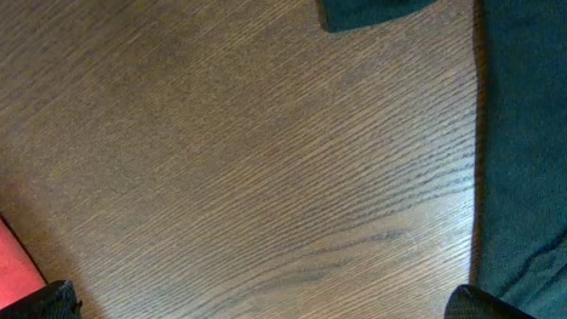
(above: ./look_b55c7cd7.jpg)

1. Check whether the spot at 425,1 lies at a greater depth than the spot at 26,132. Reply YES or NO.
NO
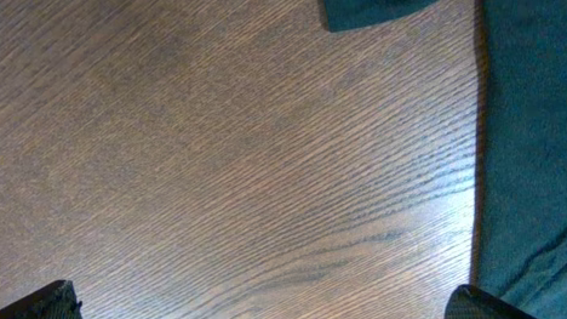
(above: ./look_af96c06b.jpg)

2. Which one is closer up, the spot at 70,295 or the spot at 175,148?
The spot at 70,295
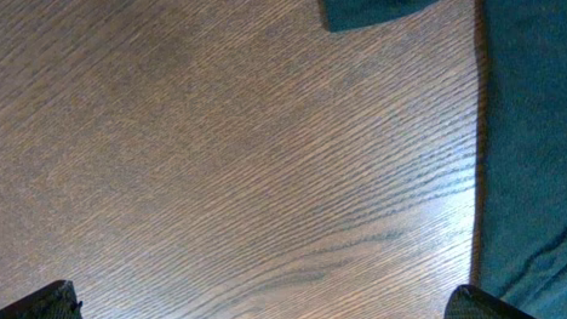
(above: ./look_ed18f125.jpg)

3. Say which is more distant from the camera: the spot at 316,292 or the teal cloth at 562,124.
The spot at 316,292
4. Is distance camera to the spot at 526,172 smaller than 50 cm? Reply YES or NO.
YES
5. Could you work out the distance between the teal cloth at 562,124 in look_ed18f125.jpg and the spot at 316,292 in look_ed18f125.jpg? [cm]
15.9 cm
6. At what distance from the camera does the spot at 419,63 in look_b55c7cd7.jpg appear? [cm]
20.0 cm
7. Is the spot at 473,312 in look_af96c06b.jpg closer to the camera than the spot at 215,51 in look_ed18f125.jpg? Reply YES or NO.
YES
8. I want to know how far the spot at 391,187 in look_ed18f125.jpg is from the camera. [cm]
21.8 cm
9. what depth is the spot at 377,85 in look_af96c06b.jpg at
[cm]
20.4 cm
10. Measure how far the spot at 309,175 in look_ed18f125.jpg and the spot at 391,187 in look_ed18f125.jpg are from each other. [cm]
4.5 cm
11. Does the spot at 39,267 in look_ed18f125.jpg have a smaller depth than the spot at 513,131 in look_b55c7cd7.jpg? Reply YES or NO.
NO
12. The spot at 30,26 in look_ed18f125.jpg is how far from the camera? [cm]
20.0 cm
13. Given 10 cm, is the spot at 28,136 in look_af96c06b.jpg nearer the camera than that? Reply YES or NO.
NO
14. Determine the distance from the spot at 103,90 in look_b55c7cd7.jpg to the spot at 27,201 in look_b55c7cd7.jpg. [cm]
8.7 cm
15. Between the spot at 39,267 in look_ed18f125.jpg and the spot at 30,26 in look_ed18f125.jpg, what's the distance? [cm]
14.6 cm
